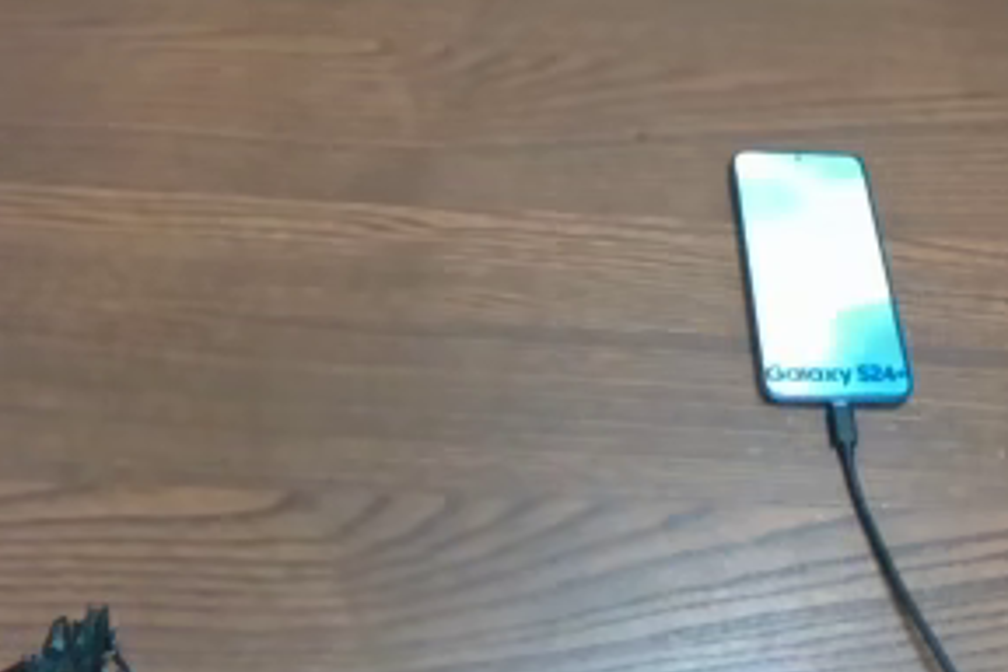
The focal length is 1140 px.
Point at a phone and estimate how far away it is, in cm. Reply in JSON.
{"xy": [820, 292], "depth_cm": 58.0}
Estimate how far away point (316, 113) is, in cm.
61.1
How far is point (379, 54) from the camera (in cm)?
64.4
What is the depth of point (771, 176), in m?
0.621
